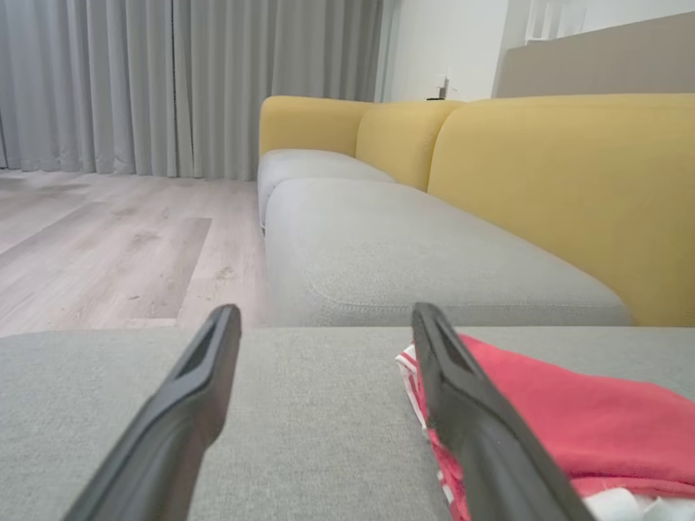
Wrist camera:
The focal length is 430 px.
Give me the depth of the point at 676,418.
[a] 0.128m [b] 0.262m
b

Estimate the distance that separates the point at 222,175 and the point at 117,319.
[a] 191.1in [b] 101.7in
b

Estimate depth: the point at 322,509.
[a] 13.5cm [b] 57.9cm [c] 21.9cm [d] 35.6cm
c

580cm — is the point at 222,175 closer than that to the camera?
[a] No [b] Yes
b

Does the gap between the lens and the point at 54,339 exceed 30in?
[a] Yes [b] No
b

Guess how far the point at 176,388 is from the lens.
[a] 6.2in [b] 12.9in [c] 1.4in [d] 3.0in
d

